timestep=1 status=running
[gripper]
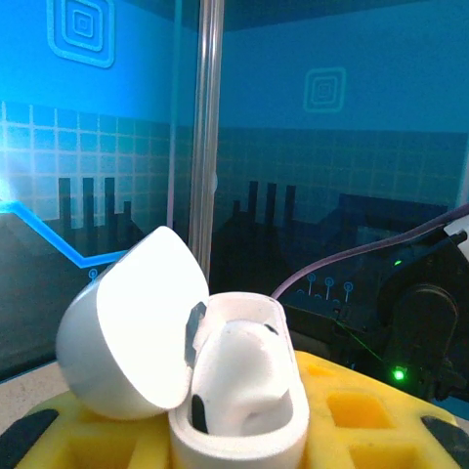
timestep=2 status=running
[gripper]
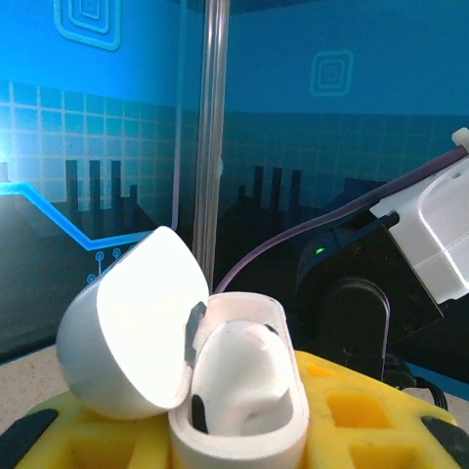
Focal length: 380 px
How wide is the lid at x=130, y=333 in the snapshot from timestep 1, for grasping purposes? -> Around 26 millimetres, I'd say.
